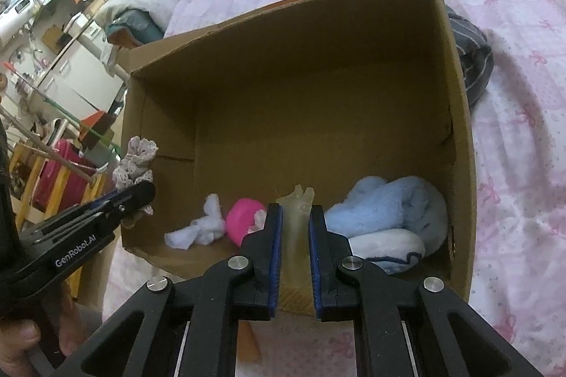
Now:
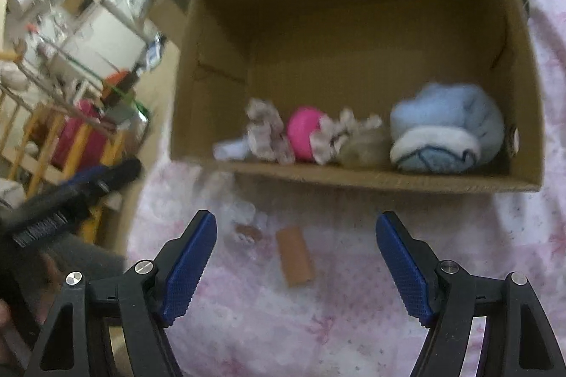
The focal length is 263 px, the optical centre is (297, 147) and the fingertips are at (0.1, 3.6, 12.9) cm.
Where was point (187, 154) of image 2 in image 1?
[136, 245]
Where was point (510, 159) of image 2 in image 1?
[450, 258]
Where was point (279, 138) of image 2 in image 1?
[221, 228]
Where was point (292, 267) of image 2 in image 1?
[241, 348]
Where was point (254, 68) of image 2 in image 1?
[201, 146]
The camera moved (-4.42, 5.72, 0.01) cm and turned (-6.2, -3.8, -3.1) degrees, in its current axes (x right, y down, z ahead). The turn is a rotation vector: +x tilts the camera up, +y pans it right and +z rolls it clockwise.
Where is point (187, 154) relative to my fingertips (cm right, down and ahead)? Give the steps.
Match in image 1: (136, 245)
Lens distortion: too large to triangulate
Depth by eye ≈ 23.8 cm
Right of the camera ≈ -10.6 cm
Down from the camera ≈ 0.7 cm
From the fingertips = (right, down, depth) - fingertips = (-10.6, 0.7, 23.8) - (0.1, 3.6, 12.9) = (-10.7, -2.9, 10.9) cm
Would the fingertips close on that exact spot? no
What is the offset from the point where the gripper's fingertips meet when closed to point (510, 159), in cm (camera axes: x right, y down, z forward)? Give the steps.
Match in image 1: (450, 258)
Lens distortion: too large to triangulate
Depth by eye ≈ 14.3 cm
Right of the camera ≈ 15.5 cm
Down from the camera ≈ 0.9 cm
From the fingertips = (right, down, depth) - fingertips = (15.5, 0.9, 14.3) - (0.1, 3.6, 12.9) = (15.4, -2.7, 1.4) cm
Would the fingertips close on that exact spot? no
